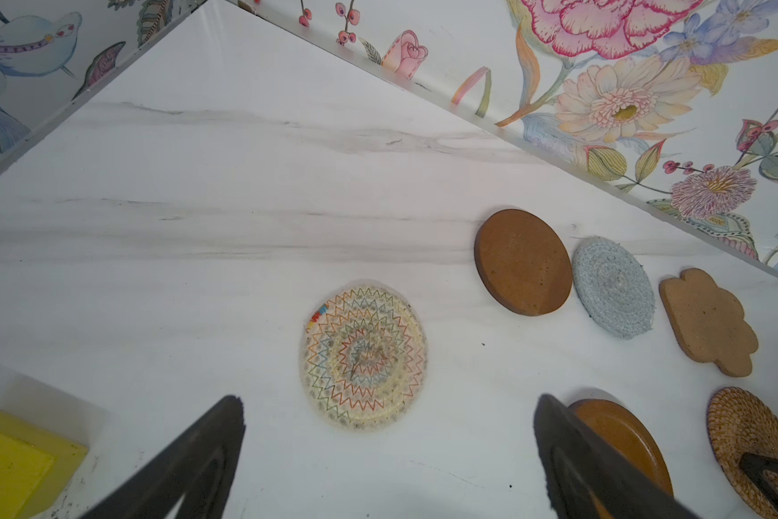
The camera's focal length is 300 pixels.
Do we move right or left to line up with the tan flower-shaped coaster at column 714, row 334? right
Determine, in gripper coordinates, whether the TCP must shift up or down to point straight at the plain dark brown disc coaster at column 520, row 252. down
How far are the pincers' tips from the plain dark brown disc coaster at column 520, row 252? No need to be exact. approx. 26 cm
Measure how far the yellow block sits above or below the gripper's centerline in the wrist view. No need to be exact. down: 8 cm
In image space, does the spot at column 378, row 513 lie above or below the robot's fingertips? below
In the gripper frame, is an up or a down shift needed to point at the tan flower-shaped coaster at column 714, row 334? down
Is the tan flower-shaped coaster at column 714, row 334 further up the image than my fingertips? yes
